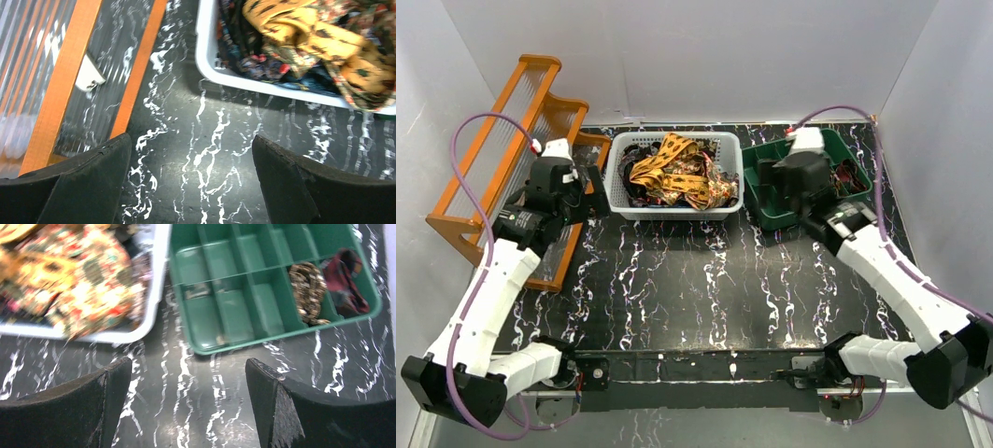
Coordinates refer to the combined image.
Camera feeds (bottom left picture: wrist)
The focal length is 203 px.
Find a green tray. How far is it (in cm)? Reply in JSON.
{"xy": [280, 336], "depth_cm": 29.8}
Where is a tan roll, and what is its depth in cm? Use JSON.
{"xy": [308, 292], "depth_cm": 34.0}
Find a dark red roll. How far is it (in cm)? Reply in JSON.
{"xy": [345, 280], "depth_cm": 31.9}
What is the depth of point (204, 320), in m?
0.385
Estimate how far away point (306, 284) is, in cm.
34.5
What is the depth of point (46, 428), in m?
0.064
